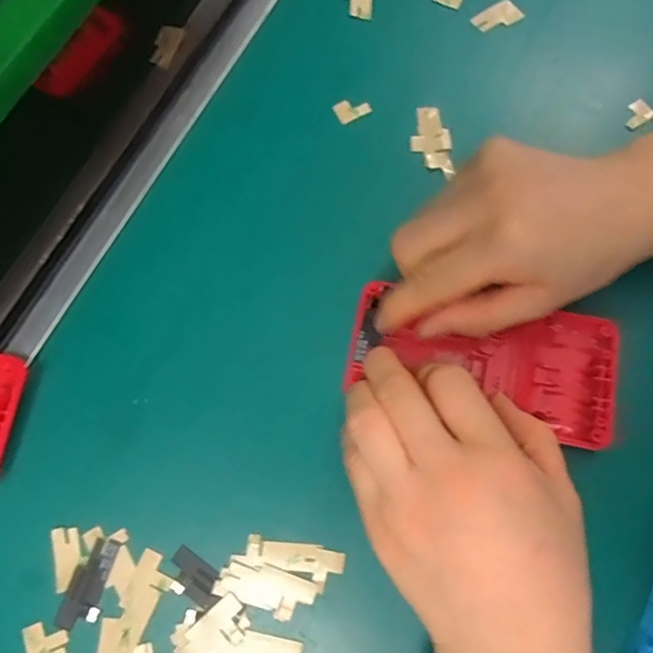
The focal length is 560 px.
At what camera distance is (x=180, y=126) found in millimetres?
311

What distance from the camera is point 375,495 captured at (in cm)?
21.6

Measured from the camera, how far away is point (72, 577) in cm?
25.1

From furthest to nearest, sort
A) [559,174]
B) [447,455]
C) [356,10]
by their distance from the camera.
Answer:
1. [356,10]
2. [559,174]
3. [447,455]

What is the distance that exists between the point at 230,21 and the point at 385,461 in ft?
0.894

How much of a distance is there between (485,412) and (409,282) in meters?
0.068

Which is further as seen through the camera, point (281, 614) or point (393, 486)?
point (281, 614)

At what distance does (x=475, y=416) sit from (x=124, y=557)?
16.9cm

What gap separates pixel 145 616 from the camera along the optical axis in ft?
0.811

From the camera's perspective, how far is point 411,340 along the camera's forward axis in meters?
0.272

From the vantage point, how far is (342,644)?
24.3cm

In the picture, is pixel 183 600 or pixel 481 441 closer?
pixel 481 441

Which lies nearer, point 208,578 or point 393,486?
point 393,486

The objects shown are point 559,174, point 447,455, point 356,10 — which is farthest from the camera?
point 356,10

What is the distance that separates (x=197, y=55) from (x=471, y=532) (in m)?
0.294

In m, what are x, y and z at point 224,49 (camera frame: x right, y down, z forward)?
(-0.059, -0.161, 0.326)

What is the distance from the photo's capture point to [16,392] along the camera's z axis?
0.869 ft

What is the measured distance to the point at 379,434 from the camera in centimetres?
21.8

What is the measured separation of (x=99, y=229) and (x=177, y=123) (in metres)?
0.072

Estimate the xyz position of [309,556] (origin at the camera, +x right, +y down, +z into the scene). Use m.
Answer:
(-0.007, 0.103, 0.252)

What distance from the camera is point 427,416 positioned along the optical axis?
0.722 feet

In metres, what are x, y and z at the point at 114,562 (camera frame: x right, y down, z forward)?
(-0.096, 0.107, 0.254)

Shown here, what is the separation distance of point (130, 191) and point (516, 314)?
210 millimetres
